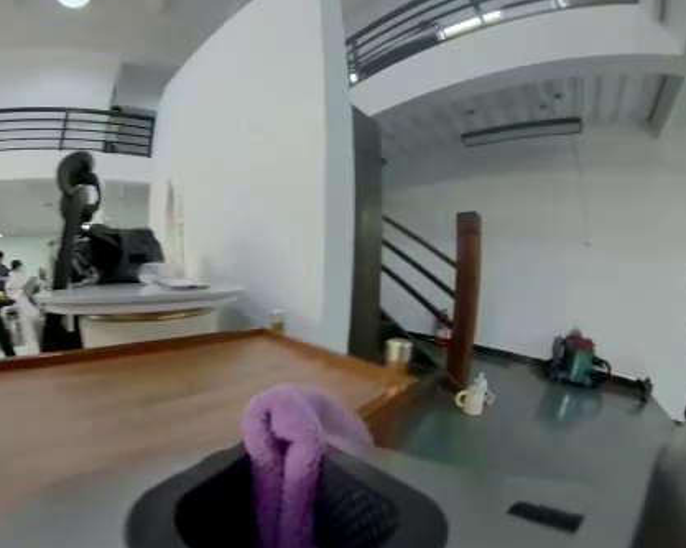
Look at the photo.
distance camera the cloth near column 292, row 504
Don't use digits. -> seven centimetres
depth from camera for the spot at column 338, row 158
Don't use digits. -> sixty-three centimetres
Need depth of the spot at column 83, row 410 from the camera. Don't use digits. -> ten centimetres
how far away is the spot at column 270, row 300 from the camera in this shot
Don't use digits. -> seventy-three centimetres
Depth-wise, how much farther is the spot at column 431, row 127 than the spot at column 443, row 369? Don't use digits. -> one hundred four centimetres
